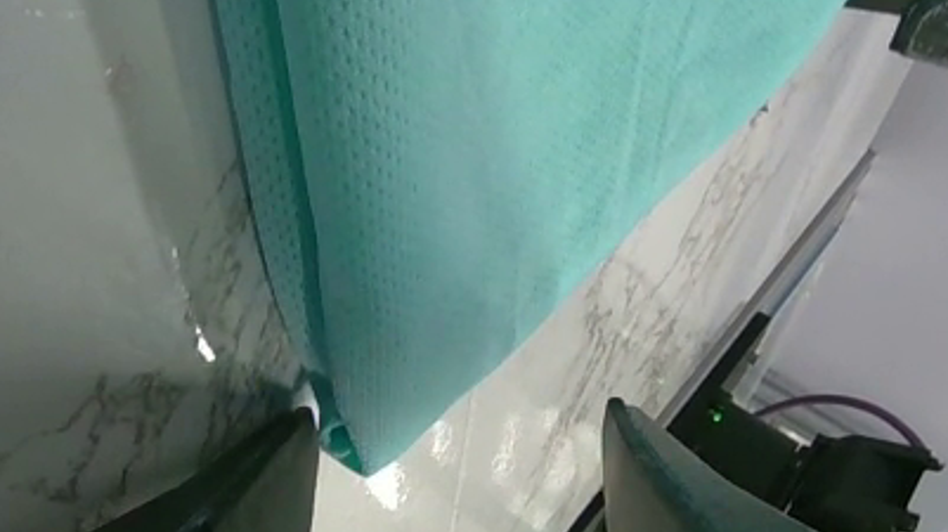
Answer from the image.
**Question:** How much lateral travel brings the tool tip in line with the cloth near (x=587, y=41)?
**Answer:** Right: 1.9 cm

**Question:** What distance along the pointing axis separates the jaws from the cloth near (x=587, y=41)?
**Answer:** 2.6 cm

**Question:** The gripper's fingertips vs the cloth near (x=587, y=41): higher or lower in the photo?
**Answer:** Lower

